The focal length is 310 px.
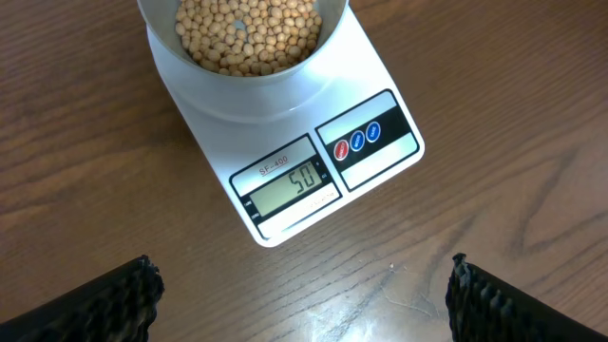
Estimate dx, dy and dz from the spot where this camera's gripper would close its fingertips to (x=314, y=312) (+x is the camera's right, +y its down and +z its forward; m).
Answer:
(0.007, 0.077, 0.146)

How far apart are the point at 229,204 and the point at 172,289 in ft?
0.252

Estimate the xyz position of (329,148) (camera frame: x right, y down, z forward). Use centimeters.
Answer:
(1.7, -1.7, 23.3)

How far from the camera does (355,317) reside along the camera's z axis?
24.4cm

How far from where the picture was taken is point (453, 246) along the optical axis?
0.255 m

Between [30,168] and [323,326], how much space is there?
255 millimetres

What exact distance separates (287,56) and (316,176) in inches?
3.42

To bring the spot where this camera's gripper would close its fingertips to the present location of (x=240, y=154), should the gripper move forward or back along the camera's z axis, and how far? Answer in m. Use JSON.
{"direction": "forward", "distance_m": 0.128}

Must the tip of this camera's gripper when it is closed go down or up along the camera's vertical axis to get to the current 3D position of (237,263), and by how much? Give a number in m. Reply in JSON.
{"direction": "down", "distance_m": 0.038}

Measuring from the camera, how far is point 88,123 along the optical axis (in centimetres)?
23.7

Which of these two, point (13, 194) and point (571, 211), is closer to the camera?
point (13, 194)

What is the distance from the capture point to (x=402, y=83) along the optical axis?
0.859 ft

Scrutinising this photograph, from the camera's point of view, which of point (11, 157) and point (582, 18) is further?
point (582, 18)

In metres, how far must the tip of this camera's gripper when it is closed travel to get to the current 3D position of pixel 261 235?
0.136

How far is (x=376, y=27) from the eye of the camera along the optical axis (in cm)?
26.4

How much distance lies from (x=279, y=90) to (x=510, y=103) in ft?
0.682

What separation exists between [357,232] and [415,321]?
0.086 metres

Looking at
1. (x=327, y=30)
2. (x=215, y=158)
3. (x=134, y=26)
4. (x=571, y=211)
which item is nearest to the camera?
(x=327, y=30)

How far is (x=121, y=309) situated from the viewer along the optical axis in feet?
0.263

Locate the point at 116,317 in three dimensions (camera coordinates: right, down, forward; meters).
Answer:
(-0.050, 0.039, 0.080)

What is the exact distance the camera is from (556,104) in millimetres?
273

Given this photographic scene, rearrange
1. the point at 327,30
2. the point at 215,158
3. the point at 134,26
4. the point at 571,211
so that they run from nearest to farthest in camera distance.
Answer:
1. the point at 327,30
2. the point at 215,158
3. the point at 134,26
4. the point at 571,211

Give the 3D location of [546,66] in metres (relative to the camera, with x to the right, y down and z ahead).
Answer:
(0.217, -0.095, 0.275)

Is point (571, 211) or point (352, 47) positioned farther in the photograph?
point (571, 211)

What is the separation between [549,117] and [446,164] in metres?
0.108

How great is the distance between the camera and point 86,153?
236 millimetres

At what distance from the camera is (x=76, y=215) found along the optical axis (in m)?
0.232
